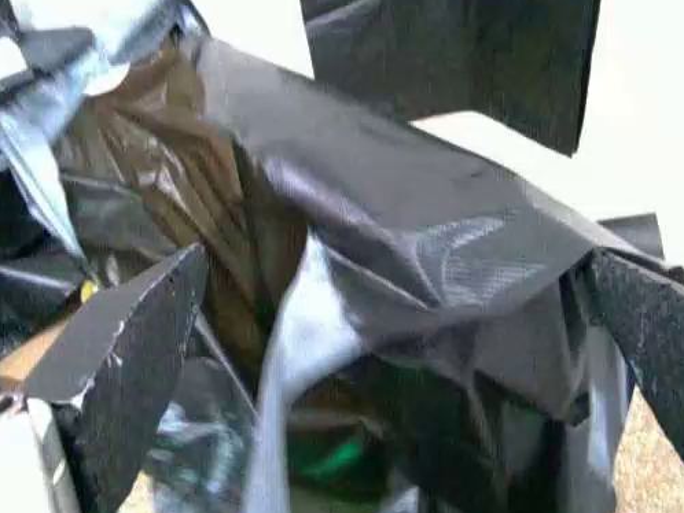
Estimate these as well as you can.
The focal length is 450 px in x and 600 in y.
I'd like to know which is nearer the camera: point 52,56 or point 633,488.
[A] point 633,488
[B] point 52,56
[B] point 52,56
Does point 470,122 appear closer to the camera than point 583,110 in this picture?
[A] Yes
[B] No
[B] No
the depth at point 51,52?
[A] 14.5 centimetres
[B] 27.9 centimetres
[B] 27.9 centimetres
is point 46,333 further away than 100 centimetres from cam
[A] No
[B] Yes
[A] No
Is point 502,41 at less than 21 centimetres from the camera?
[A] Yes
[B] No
[B] No
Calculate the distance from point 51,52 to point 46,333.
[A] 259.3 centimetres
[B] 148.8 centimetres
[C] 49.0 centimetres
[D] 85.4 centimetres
[C] 49.0 centimetres
